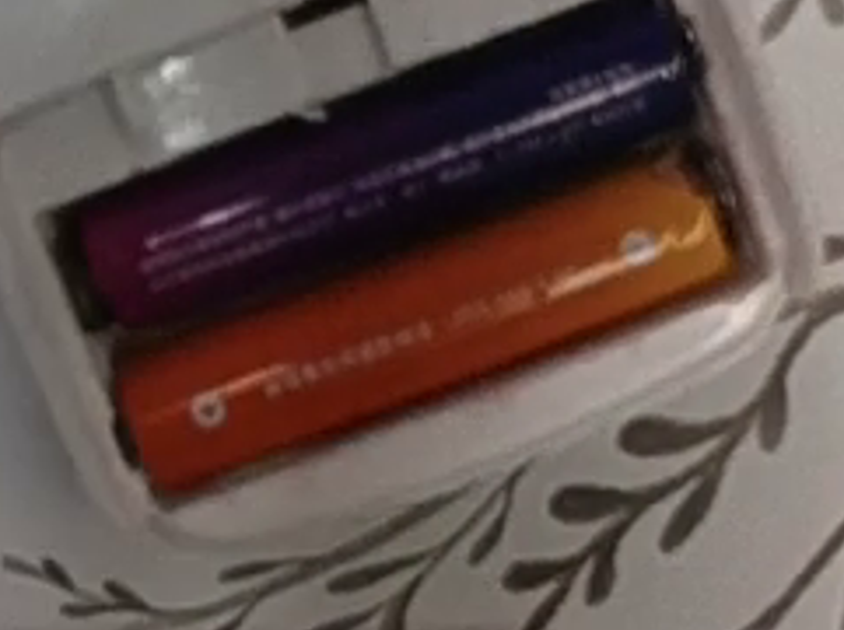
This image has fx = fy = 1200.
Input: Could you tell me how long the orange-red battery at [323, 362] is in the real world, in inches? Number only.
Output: 1.7
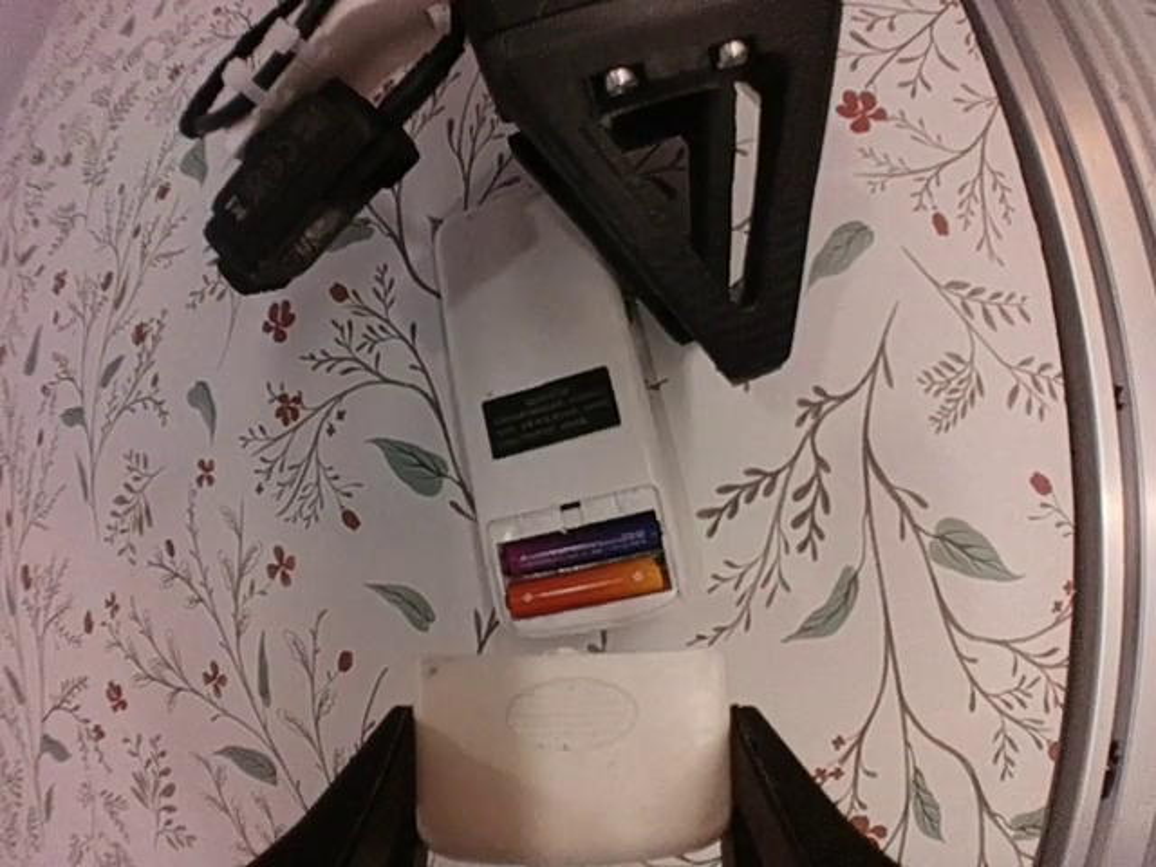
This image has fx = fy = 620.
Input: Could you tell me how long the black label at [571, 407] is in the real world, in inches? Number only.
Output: 1.4
